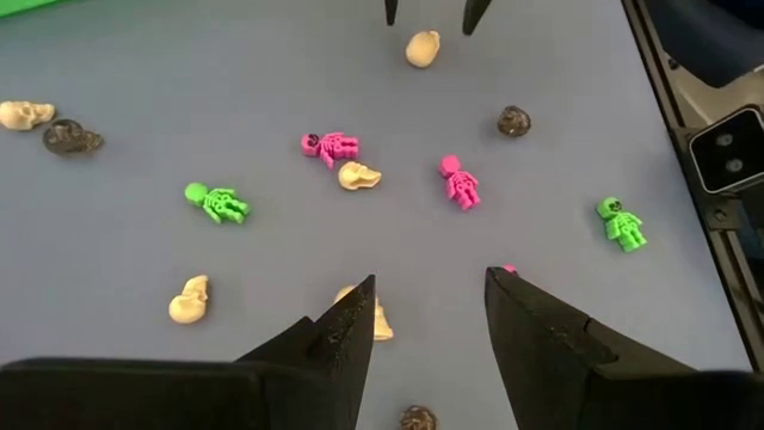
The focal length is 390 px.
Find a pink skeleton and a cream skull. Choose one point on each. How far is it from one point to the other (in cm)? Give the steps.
Pink skeleton: at (336, 147), depth ≈ 23.2 cm
Cream skull: at (22, 114), depth ≈ 21.5 cm
Gap in the image plane ≈ 17.5 cm
Depth gap = 23.2 − 21.5 = 1.7 cm
Total distance = √(gap in the image plane² + depth gap²) = √(17.5² + 1.7²) = 17.6 cm
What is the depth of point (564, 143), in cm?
26.6
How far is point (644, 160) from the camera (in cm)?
26.9
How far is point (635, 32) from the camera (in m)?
0.317
